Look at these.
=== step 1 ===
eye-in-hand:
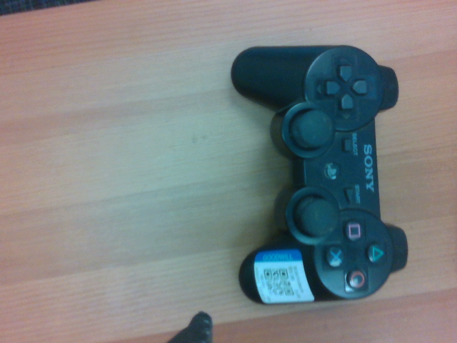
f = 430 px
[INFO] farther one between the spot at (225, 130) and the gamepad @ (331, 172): spot at (225, 130)
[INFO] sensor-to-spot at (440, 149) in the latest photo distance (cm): 27
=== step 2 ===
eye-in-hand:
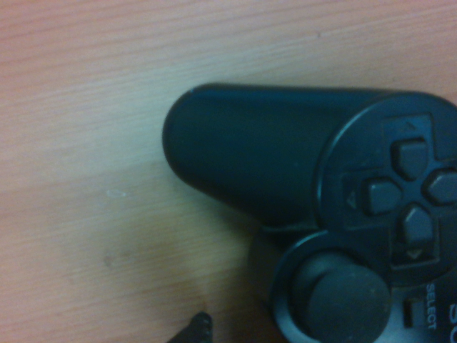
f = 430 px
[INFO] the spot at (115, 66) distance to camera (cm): 12
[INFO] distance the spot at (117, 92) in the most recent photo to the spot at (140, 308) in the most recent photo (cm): 6
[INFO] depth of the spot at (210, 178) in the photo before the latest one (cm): 27
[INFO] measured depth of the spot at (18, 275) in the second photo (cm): 13
